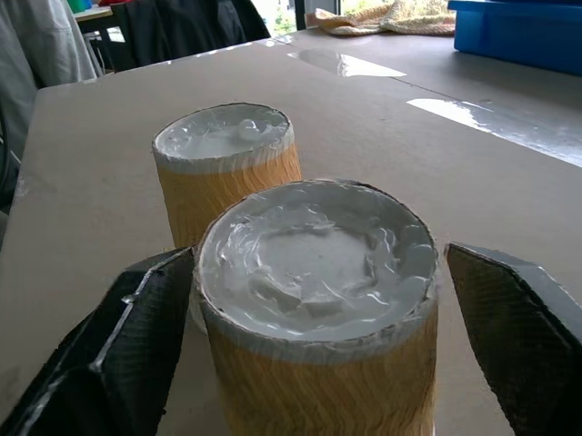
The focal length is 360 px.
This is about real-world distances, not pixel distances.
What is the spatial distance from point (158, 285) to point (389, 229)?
56 mm

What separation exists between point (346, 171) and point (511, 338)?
195 mm

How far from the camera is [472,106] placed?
32.0 centimetres

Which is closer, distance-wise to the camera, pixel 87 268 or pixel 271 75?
pixel 87 268

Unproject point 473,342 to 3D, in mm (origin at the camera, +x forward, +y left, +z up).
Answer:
(87, -46, -30)

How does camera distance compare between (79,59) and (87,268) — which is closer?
(87,268)

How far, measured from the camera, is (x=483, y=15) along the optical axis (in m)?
0.40

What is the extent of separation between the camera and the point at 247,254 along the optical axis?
0.284 ft

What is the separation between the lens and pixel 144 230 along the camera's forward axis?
229mm

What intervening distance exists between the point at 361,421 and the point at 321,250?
1.48 inches

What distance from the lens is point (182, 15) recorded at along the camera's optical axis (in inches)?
37.62

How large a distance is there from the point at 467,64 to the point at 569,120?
0.17 metres

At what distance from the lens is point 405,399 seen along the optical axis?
0.07 meters

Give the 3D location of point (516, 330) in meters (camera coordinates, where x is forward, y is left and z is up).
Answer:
(0.069, -0.045, -0.021)

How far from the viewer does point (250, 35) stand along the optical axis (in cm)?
104.4

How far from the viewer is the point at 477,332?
8.4cm

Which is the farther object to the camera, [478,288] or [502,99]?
[502,99]

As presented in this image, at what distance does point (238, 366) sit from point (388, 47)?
0.55 meters

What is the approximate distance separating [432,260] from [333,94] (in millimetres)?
340

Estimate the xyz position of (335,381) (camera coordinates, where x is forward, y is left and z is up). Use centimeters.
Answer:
(7.0, -0.9, -3.1)

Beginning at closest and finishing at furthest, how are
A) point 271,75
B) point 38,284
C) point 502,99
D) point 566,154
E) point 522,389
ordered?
point 522,389 < point 38,284 < point 566,154 < point 502,99 < point 271,75

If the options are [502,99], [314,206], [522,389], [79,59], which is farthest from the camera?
[79,59]

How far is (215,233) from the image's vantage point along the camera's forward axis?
90mm
